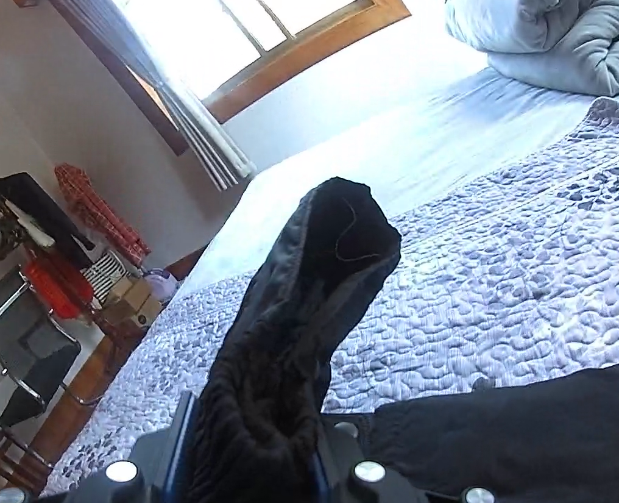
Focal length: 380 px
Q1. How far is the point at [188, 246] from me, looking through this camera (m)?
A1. 2.714 metres

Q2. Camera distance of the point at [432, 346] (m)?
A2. 0.392 metres

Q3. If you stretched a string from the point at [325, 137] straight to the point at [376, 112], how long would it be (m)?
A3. 0.334 metres

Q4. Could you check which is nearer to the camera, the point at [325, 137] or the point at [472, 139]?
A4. The point at [472, 139]

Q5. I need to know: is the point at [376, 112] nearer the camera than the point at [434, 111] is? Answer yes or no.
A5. No

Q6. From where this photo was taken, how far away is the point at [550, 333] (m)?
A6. 0.310 metres

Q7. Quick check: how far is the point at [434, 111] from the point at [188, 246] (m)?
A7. 2.086 metres

